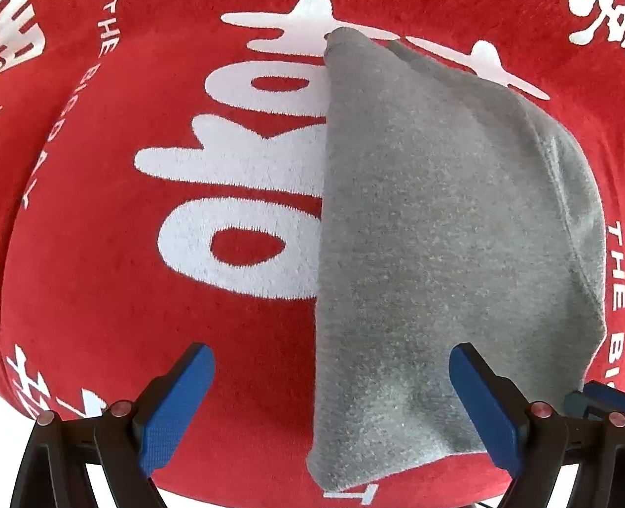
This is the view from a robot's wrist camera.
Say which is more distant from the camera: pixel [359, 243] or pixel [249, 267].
pixel [249, 267]
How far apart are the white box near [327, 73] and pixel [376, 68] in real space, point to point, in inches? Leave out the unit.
Not in frame.
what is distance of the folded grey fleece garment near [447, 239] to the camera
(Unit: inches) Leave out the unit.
5.3
